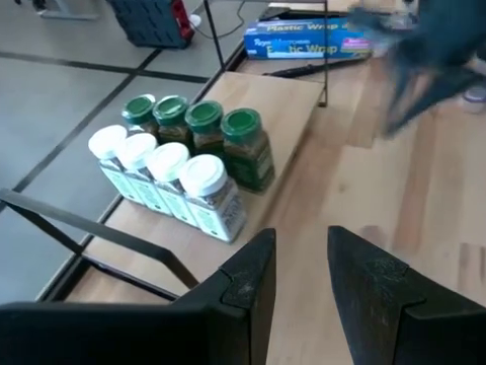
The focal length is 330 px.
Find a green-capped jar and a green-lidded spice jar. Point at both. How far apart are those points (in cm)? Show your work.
Green-capped jar: pixel (170, 107), depth ≈ 39.2 cm
Green-lidded spice jar: pixel (139, 106), depth ≈ 40.5 cm
Gap in the image plane ≈ 4.3 cm
Depth gap = 40.5 - 39.2 = 1.3 cm
Total distance = √(gap in the image plane² + depth gap²) = √(4.3² + 1.3²) = 4.5 cm
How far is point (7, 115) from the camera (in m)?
2.23
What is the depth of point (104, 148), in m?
0.37
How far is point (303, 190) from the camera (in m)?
0.48
